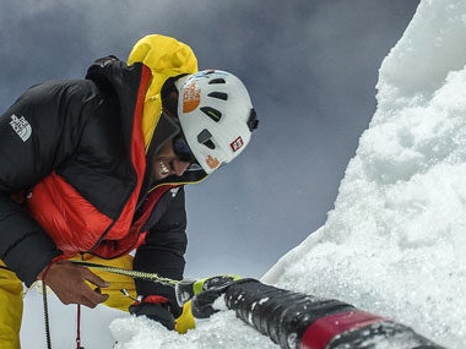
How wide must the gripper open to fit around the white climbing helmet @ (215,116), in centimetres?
Roughly 21.2 cm
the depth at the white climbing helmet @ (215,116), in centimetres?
Roughly 169.8 cm
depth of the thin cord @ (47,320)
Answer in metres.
Roughly 1.681 m
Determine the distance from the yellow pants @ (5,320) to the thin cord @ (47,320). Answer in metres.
Roughly 0.145 m
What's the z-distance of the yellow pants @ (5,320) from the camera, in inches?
Roughly 61.6 in
